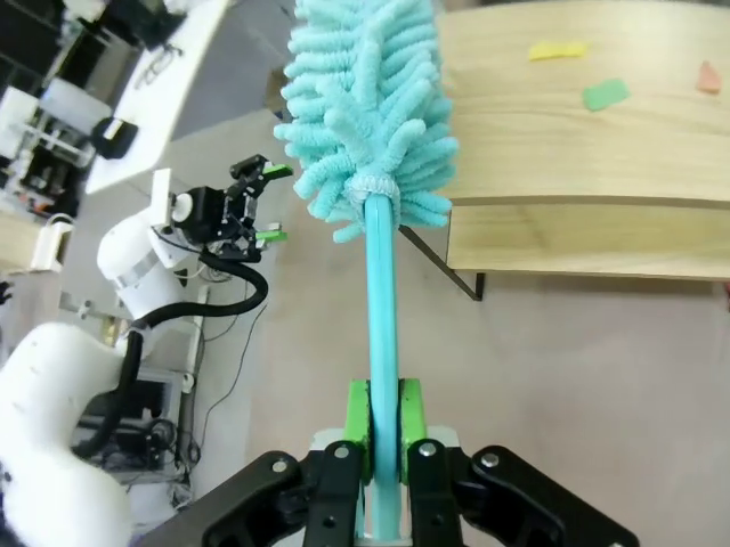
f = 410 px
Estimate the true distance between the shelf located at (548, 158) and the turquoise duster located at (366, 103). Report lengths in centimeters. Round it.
about 17cm
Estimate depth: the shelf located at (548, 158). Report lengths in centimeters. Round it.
about 25cm
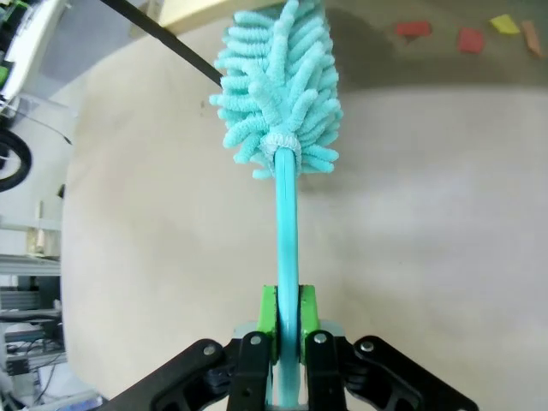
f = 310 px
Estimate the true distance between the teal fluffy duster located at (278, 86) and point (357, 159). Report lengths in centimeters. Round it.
about 15cm
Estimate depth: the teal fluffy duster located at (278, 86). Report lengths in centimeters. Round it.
about 14cm
